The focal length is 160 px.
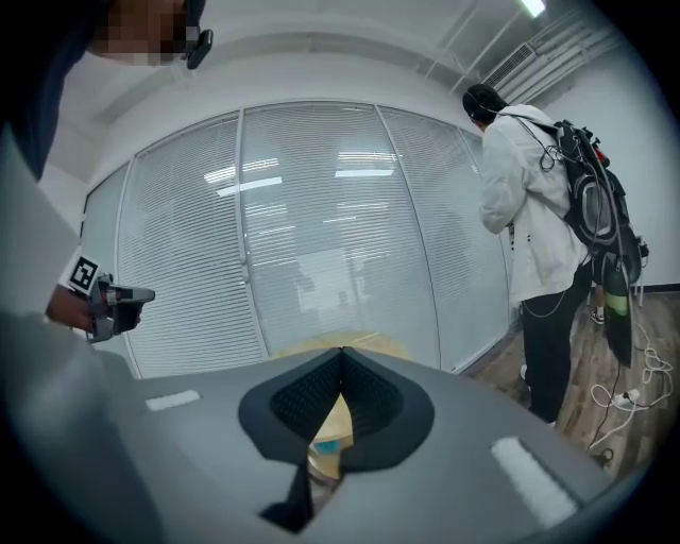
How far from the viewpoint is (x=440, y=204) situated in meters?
1.057

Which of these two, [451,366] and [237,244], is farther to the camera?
[451,366]

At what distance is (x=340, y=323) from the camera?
887mm

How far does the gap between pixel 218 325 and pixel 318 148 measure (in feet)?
4.144

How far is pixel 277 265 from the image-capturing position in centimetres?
84.0

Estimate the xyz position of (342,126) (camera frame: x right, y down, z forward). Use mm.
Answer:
(12, -1058, 955)

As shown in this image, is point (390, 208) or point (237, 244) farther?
point (390, 208)

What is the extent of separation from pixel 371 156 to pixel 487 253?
1.295 metres

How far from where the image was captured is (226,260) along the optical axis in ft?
2.570

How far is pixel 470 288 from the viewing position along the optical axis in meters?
1.086

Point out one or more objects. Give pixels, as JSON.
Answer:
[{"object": "person", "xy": [532, 213]}]

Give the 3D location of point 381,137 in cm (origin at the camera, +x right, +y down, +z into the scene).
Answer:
(31.4, -101.6, 100.7)

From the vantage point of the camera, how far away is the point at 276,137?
2.839ft

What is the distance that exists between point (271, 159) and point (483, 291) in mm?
1932

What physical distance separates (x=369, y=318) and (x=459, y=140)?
200.1 centimetres

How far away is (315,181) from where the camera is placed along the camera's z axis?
0.900m

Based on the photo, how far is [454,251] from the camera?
3.481 feet

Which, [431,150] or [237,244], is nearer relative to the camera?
[237,244]
